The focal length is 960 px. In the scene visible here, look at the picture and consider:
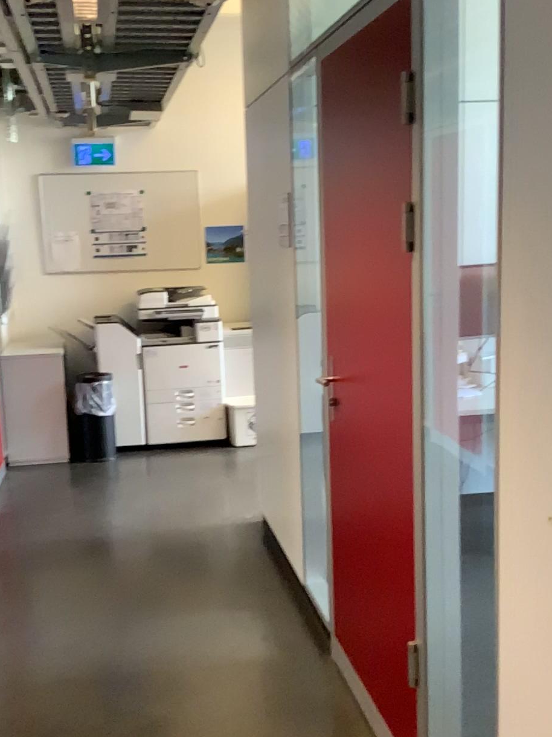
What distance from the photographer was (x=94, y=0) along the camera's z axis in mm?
2575

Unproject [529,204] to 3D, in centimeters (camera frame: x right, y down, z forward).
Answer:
(44, -29, 171)

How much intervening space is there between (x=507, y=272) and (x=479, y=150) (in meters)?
0.61

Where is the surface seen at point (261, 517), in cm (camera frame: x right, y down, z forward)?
(-7, 77, 494)

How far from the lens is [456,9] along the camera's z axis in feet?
7.33

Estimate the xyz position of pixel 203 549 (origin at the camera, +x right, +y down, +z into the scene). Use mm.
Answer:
(-360, 893, 4725)

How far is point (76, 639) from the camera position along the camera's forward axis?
12.2 ft

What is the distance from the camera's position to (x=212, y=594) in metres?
4.16

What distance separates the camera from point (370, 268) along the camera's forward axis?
2646mm

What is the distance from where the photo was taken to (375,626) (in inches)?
110

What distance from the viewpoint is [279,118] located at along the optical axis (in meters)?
4.07

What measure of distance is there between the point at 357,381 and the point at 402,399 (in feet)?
1.02

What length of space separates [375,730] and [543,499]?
147 cm

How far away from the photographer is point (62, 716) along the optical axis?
313cm

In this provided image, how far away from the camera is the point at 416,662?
2.59m
